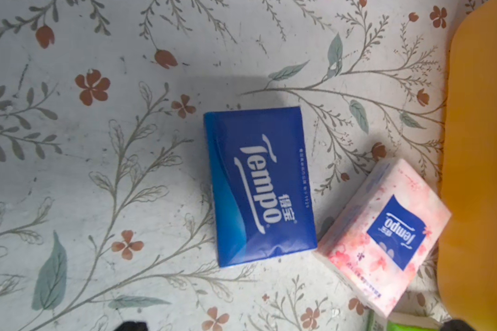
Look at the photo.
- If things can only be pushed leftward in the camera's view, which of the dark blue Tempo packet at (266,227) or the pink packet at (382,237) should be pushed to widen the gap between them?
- The dark blue Tempo packet.
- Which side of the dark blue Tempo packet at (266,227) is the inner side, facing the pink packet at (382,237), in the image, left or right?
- Right.
